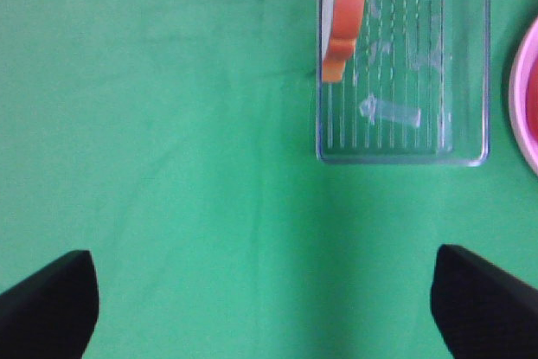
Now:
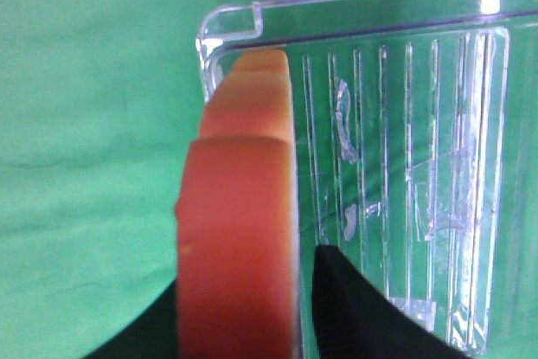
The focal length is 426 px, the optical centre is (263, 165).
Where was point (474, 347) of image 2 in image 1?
[446, 144]
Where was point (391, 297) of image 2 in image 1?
[395, 105]
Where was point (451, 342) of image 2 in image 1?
[432, 140]
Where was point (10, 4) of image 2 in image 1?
out of view
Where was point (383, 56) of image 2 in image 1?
out of view
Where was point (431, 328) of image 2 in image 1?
[418, 125]
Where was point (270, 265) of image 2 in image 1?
moved
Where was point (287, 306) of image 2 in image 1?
moved
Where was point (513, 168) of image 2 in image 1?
[461, 28]
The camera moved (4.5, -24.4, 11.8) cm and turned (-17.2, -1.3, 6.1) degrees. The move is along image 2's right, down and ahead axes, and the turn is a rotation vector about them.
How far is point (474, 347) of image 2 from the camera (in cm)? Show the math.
Match in image 1: (446, 144)
Lens distortion: small
Without the rotation = (446, 144) rotated by (17.2, 1.3, -6.1) degrees = (460, -13)
Shift in y = -13 - 347 = -360 px
Pixels from centre = -13 - 165 = -178 px
Depth = (focal length * move down - pixels from centre * move ahead) / shift = (426 * (-24.4) - (-178) * 11.8) / (-360) = (-10394.4 - (-2100.4)) / (-360) = -8294 / (-360) = 23.0 cm
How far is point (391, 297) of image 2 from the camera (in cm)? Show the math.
Match in image 1: (395, 105)
Lens distortion: small
Without the rotation = (395, 105) rotated by (17.2, 1.3, -6.1) degrees = (404, -53)
Shift in y = -53 - 297 = -350 px
Pixels from centre = -53 - 165 = -218 px
Depth = (focal length * move down - pixels from centre * move ahead) / shift = (426 * (-24.4) - (-218) * 11.8) / (-350) = (-10394.4 - (-2572.4)) / (-350) = -7822 / (-350) = 22.3 cm
